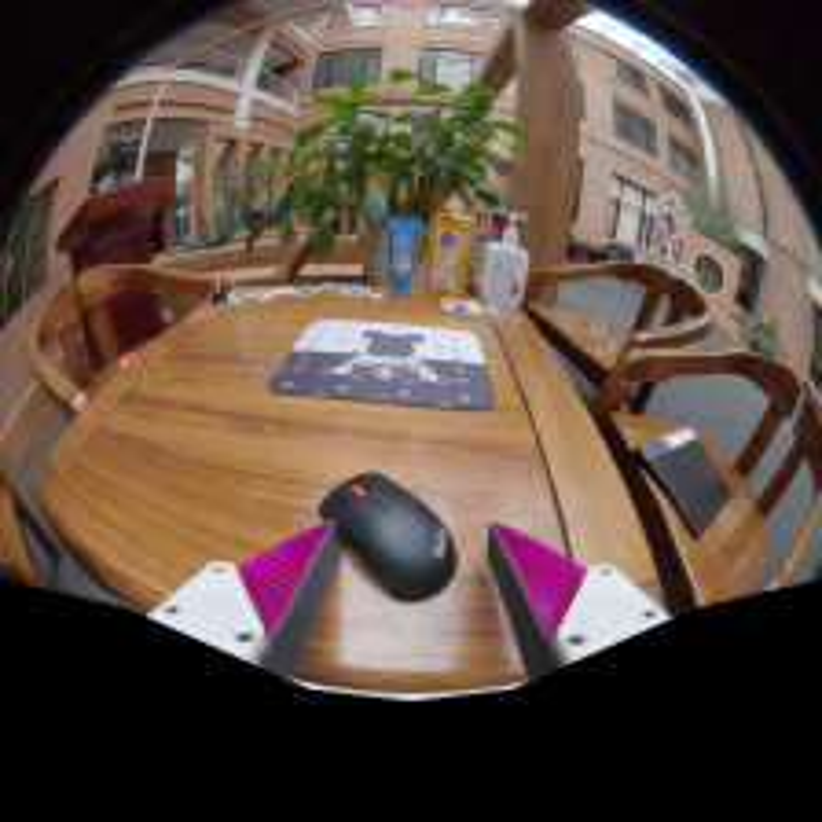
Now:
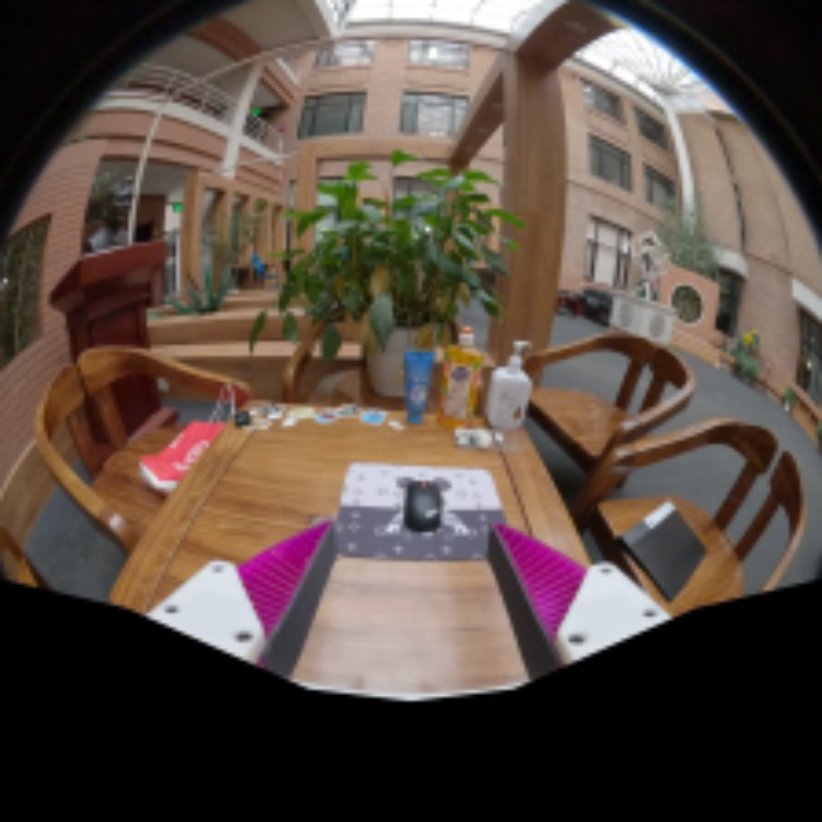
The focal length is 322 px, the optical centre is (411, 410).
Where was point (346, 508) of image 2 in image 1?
[296, 353]
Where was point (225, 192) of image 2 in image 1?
[238, 141]
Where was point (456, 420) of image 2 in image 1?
[444, 291]
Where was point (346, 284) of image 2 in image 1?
[342, 186]
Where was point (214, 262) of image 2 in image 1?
[226, 205]
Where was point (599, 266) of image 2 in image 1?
[622, 224]
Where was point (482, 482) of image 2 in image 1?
[465, 341]
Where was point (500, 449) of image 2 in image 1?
[492, 319]
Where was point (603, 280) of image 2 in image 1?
[625, 238]
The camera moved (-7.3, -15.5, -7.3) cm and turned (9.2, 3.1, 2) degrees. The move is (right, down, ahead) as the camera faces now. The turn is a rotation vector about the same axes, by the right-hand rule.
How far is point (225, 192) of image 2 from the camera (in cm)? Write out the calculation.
In image 1: (238, 141)
Lens distortion: too large to triangulate
Estimated depth ≈ 418.9 cm
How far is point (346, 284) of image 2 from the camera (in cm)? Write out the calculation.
In image 1: (342, 186)
Lens distortion: too large to triangulate
Estimated depth ≈ 99.3 cm
